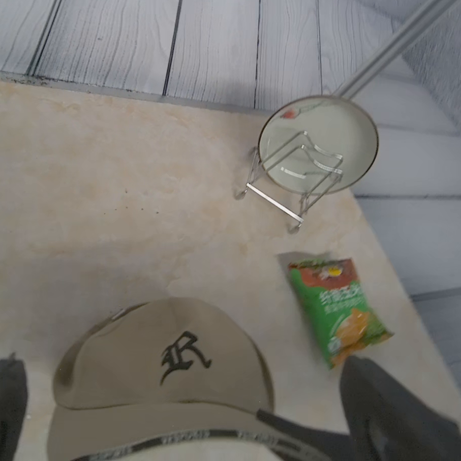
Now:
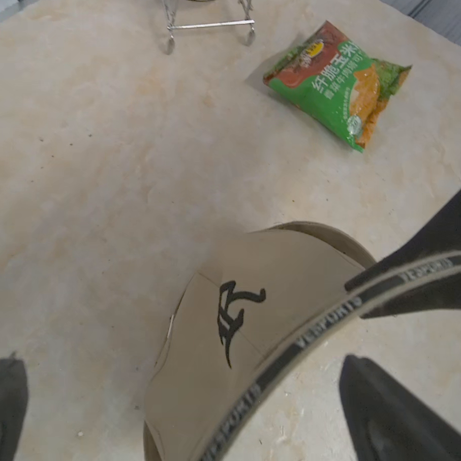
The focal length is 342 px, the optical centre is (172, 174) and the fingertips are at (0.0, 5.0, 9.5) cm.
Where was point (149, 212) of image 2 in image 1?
[165, 294]
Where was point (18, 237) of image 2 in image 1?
[73, 243]
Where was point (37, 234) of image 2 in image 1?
[86, 250]
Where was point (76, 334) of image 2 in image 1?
[67, 341]
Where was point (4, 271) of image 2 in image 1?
[52, 258]
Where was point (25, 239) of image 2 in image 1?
[77, 247]
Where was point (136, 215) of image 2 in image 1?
[155, 289]
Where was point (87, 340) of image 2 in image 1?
[73, 351]
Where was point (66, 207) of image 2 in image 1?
[114, 247]
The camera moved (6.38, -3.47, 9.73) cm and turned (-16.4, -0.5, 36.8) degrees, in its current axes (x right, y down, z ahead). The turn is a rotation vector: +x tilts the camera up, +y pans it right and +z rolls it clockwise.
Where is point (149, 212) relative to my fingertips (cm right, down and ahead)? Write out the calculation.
Match in image 1: (165, 294)
Lens distortion: small, but non-square pixels can throw off triangulation
Estimated depth ≈ 34.3 cm
Right of the camera ≈ -2.3 cm
Down from the camera ≈ 3.6 cm
Offset = (right, down, depth) − fingertips = (-2.3, 3.6, 34.3) − (0.0, 5.0, 9.5) = (-2.3, -1.4, 24.8) cm
Between the fingers? no
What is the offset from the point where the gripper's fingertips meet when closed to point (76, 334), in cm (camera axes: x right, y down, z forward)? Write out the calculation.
Match in image 1: (67, 341)
Lens distortion: small, but non-square pixels can throw off triangulation
Estimated depth ≈ 28.8 cm
Right of the camera ≈ -8.2 cm
Down from the camera ≈ 12.6 cm
Offset = (right, down, depth) − fingertips = (-8.2, 12.6, 28.8) − (0.0, 5.0, 9.5) = (-8.2, 7.6, 19.3) cm
Between the fingers? no
